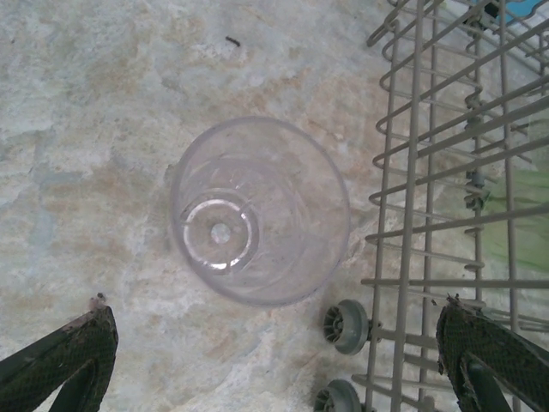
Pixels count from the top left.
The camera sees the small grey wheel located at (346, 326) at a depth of 0.215 m.
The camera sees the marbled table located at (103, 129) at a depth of 0.209 m.
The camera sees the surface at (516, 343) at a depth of 0.068 m.
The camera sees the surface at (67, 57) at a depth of 0.208 m.
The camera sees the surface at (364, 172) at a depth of 0.287 m.
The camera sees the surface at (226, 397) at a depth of 0.205 m.
